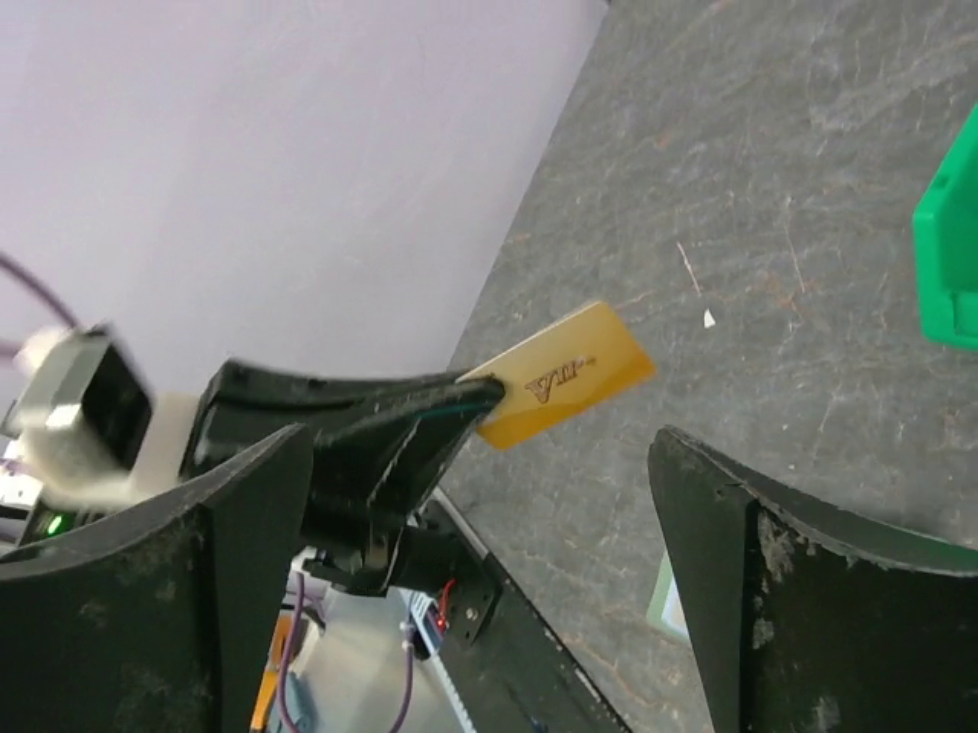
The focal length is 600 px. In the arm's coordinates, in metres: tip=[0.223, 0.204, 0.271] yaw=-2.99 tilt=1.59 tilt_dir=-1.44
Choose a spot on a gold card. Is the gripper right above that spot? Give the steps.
Gold card: pixel (558, 374)
Spot straight below the gripper: (953, 623)
Error right in the image ≈ -0.036 m
Error up in the image ≈ 0.079 m
Image right, in the arm's axes = (cos(yaw), sin(yaw)) = (cos(-2.99), sin(-2.99)) = (-0.989, -0.151)
Image up, in the arm's axes = (-sin(yaw), cos(yaw)) = (0.151, -0.989)
Move = error right × image right + error up × image up = -0.036 × (-0.989, -0.151) + 0.079 × (0.151, -0.989) = (0.048, -0.073) m
Target = tip + move = (0.223, 0.204) + (0.048, -0.073) = (0.271, 0.131) m
Distance to move = √(0.048² + (-0.073)²) = 0.087 m
Lined up (within 0.02 m)? 0.087 ≥ 0.02, so no
